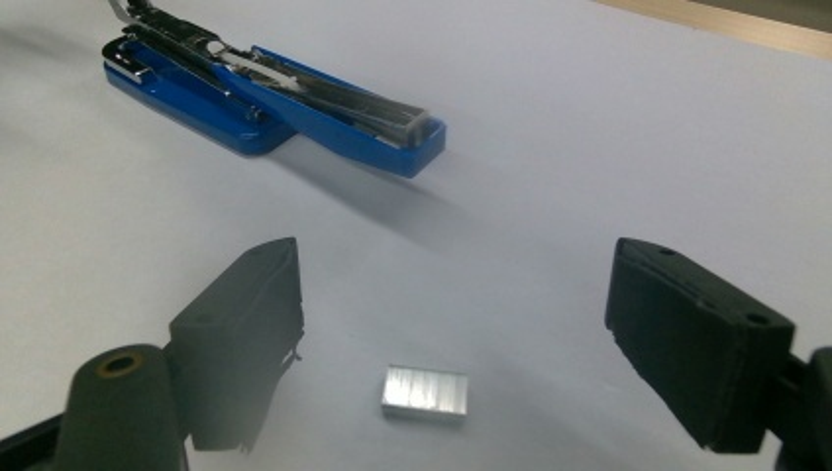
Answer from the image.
Edge to edge, how wide is the staple block? It measures about 0.5 inches.
What's the span of the staple block along its longest direction? around 1.0 inches
How far from the camera would you say the staple block is? The staple block sits about 4.8 inches away.
